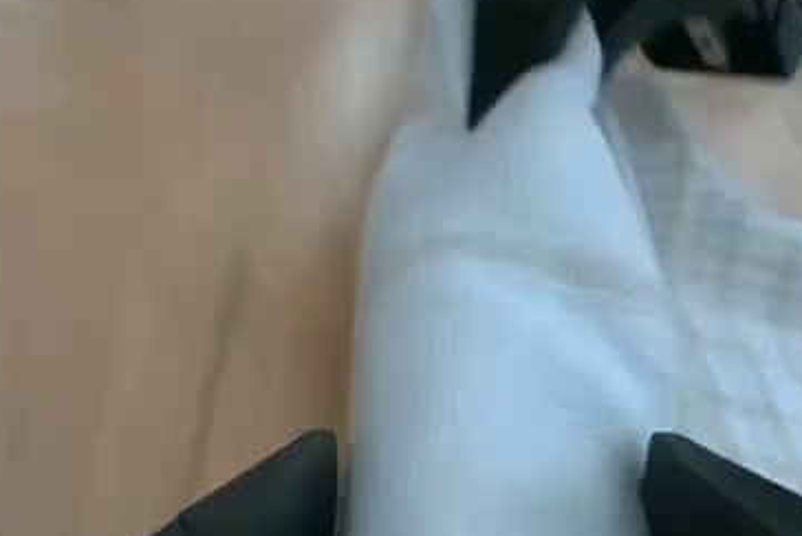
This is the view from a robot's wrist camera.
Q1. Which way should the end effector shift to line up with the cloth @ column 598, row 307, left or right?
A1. right

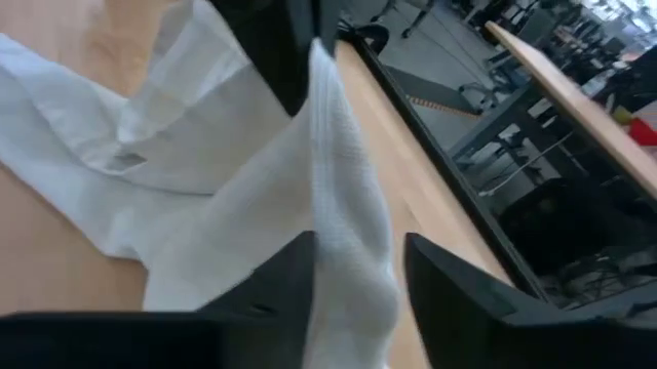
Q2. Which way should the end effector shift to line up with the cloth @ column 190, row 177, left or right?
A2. left

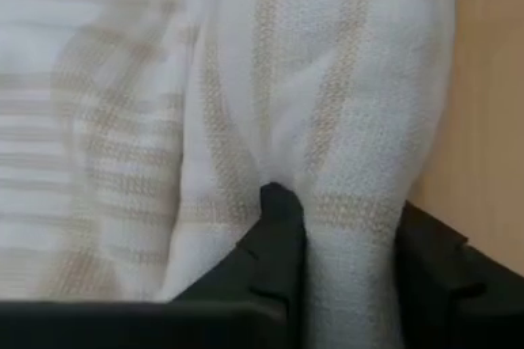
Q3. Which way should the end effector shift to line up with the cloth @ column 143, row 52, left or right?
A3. left

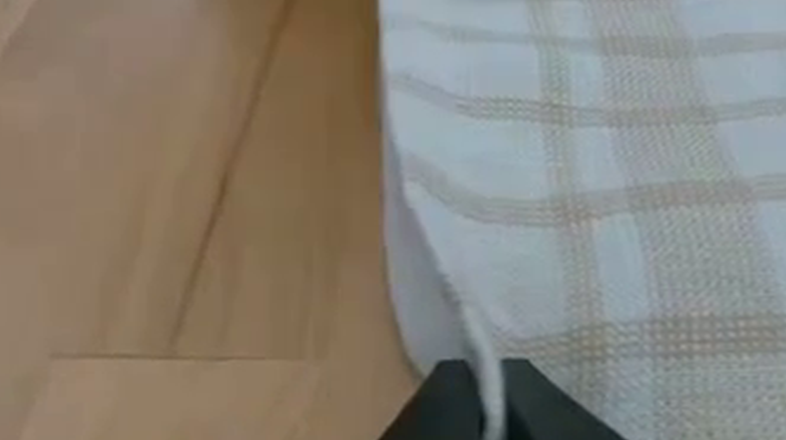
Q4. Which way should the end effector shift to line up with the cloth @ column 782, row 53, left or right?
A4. right

